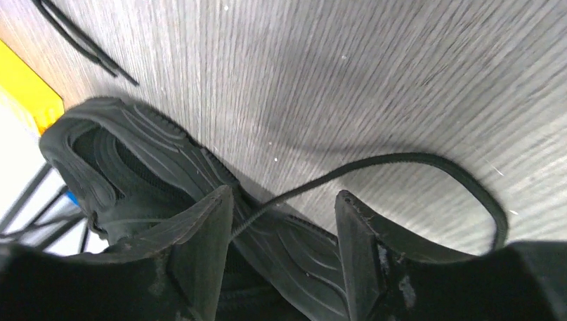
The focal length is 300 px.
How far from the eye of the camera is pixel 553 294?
0.03m

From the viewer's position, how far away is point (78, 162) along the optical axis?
19.5 centimetres

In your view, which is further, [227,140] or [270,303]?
[227,140]

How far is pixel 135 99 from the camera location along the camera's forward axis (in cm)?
22.3

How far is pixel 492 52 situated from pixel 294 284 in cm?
14.4

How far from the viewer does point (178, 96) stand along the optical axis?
18.8 centimetres

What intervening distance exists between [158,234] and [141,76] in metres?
0.14

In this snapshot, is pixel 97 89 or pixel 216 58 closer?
pixel 216 58

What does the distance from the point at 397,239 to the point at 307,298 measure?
4.02 inches

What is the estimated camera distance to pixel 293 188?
7.17 inches

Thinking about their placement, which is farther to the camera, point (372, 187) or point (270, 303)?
point (270, 303)

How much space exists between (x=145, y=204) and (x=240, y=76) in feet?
0.32

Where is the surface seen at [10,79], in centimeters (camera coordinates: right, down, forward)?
(-26.8, -7.9, 30.2)

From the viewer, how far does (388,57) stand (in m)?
0.10

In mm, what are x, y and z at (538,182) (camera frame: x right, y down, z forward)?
(84, 7, 97)

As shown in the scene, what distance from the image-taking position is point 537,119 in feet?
0.28

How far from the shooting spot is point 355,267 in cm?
10.5

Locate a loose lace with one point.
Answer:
(412, 161)
